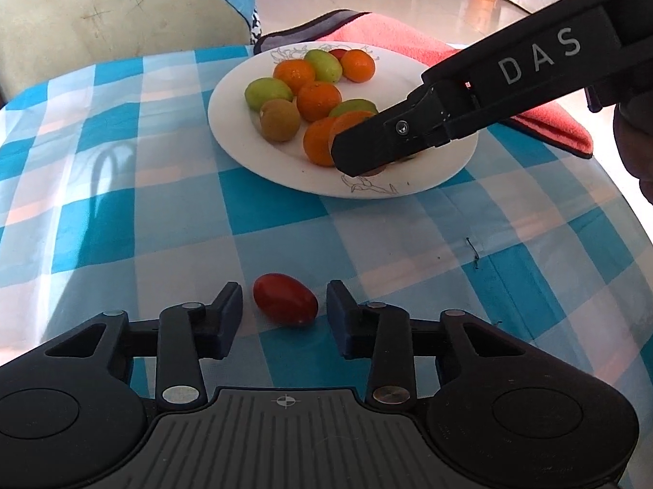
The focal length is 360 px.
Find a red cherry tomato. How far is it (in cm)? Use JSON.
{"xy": [285, 298], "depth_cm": 15.4}
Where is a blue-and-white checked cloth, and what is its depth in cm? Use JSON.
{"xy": [118, 180], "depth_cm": 22.7}
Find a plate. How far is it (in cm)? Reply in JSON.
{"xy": [234, 131], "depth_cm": 23.9}
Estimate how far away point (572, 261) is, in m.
0.18
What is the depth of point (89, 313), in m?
0.16
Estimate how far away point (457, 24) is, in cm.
137.5
